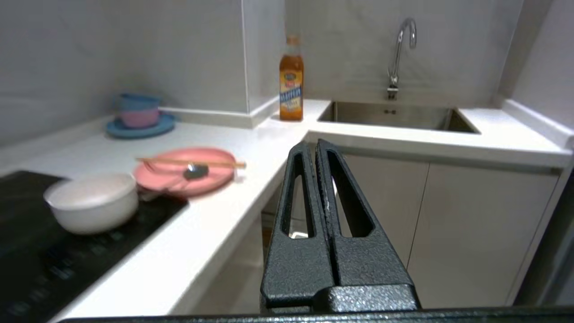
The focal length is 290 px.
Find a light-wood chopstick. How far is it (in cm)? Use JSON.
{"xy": [164, 160], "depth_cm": 59.7}
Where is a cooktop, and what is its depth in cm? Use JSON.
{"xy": [54, 261], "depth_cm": 37.5}
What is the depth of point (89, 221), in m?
0.402
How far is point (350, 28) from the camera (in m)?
1.317
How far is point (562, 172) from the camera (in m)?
0.729
